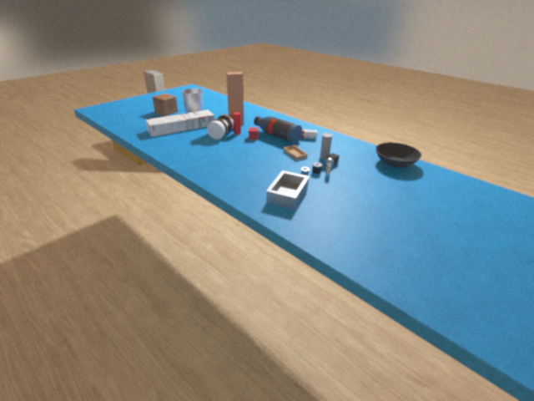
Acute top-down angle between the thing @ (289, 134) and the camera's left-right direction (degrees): 41 degrees
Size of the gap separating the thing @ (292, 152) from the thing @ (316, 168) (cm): 7 cm
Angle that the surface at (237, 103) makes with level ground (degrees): 90 degrees
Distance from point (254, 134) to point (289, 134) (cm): 11 cm
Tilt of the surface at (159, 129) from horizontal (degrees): 89 degrees
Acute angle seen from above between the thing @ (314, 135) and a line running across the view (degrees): 8 degrees
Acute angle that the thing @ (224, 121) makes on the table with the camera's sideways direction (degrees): 71 degrees
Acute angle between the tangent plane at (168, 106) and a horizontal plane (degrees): 89 degrees
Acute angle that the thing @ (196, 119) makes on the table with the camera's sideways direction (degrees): 30 degrees
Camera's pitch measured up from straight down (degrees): 56 degrees
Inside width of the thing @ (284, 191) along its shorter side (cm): 5 cm
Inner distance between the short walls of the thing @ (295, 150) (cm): 6 cm
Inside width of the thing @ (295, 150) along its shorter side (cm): 3 cm
